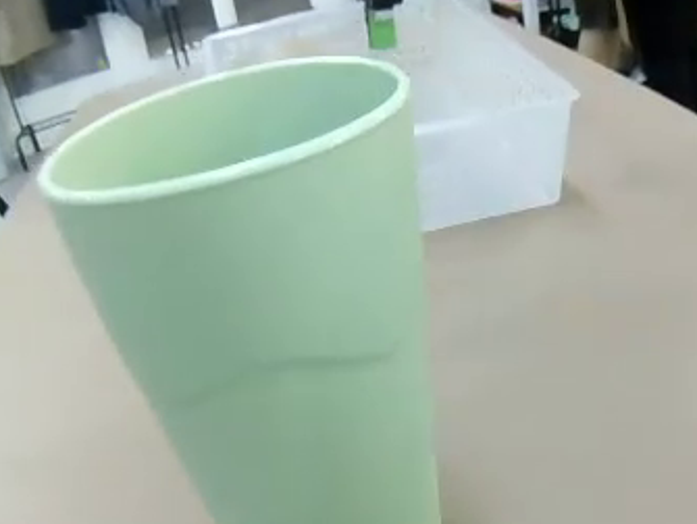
> Give the depth of point (x=673, y=508) relative to the camera.
Approximately 238 millimetres.
> What distance is point (x=240, y=184) from the camera at?
It's about 134 millimetres away.
> what depth is point (x=546, y=339) at
Maybe 340 millimetres.
> How far is point (x=668, y=127) to point (x=34, y=254)?
Roughly 501 millimetres.
